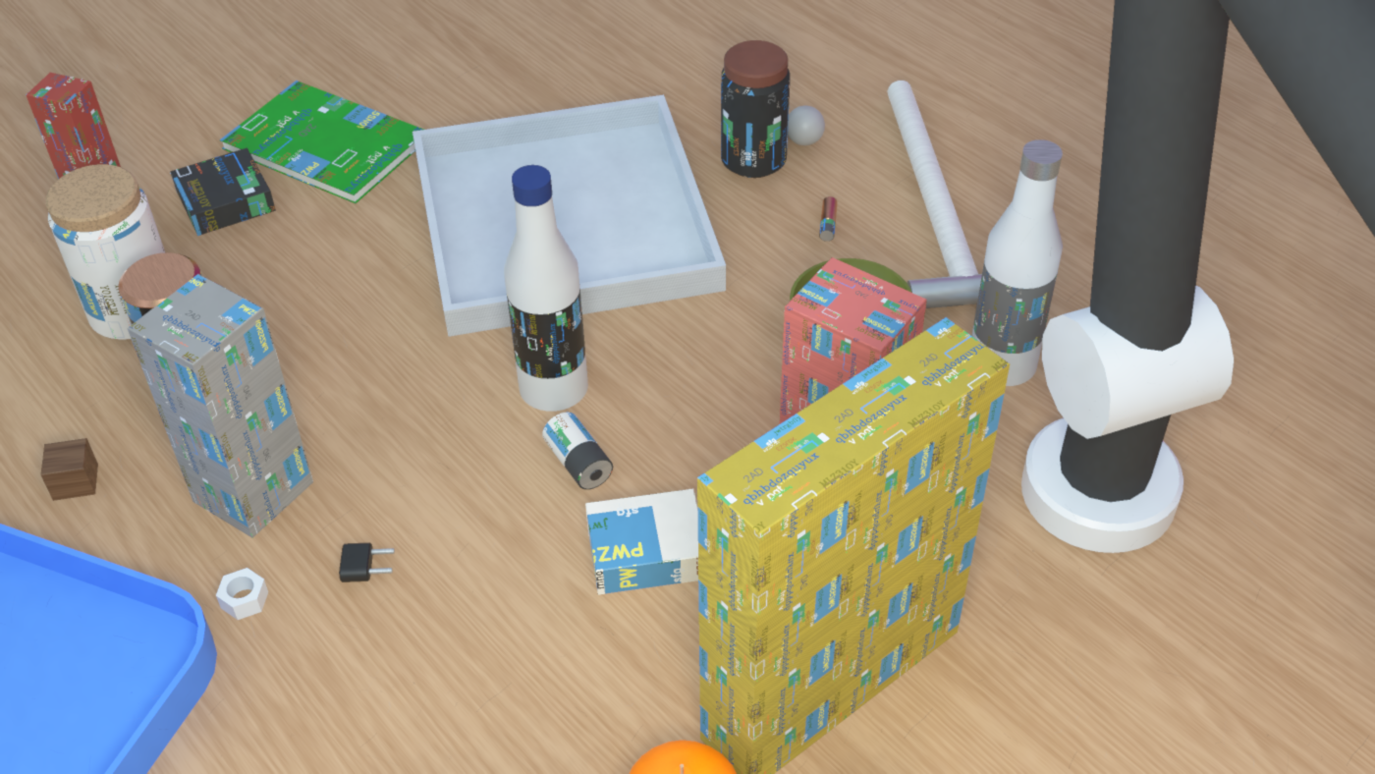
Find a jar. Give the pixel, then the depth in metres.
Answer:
(754, 108), 1.485 metres

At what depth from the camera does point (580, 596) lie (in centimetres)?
120.7

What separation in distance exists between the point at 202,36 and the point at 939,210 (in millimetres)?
846

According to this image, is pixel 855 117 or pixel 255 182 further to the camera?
pixel 855 117

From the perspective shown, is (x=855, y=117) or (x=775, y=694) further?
(x=855, y=117)

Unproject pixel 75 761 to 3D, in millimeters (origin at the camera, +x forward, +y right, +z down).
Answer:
(1110, -434, 265)

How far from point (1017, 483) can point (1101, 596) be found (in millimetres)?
123

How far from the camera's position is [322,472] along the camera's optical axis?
129.6cm

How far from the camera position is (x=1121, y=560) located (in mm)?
1224

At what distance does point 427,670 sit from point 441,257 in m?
0.425

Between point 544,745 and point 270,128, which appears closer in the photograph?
point 544,745

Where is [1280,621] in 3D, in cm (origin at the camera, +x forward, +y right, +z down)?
(118.3, 44.8, 17.7)

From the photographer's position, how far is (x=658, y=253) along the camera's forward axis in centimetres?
147.3

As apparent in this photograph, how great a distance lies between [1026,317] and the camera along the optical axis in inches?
50.99

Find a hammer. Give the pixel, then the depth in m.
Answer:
[937, 209], 1.481 m

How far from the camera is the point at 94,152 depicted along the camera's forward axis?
4.543 feet

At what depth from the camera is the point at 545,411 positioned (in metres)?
1.341

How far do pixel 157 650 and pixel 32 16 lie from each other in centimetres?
92.1

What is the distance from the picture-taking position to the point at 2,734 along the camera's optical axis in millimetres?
1126
